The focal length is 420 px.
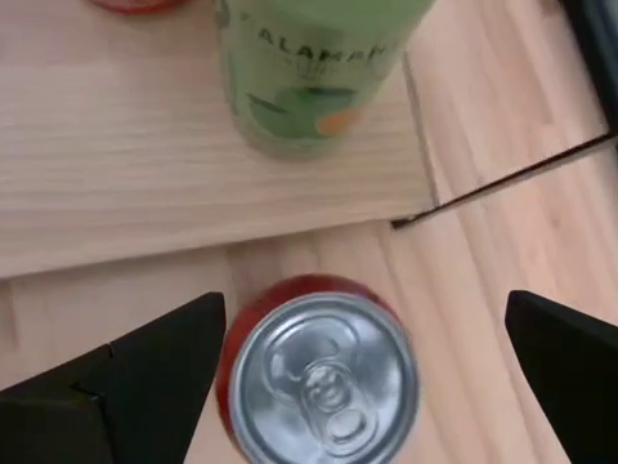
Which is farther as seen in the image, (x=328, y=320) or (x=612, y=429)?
(x=328, y=320)

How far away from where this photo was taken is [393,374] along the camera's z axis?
0.384 feet

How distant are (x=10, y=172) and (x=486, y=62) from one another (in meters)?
0.282

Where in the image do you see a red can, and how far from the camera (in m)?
(323, 375), 0.114 m

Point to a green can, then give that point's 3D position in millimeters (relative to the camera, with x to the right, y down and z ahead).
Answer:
(310,65), at (1, -48, 120)

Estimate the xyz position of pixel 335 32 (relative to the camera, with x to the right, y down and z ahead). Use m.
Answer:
(0.007, -0.050, 0.105)

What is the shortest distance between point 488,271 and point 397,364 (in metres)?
0.163

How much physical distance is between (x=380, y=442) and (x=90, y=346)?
0.172 meters

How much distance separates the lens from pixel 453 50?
27.6 cm

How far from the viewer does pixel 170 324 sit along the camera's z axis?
8.5cm

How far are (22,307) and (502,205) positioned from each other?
281 mm

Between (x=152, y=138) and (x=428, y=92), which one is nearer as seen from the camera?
(x=152, y=138)

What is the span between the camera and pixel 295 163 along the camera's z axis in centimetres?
20.5

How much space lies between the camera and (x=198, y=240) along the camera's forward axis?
0.194 metres

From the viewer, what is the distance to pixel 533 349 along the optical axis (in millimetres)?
91

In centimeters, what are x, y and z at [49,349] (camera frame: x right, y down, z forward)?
(-13.2, 6.0, 21.8)

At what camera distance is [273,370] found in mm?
113

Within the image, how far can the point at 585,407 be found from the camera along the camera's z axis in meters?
0.075

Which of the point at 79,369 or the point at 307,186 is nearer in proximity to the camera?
the point at 79,369
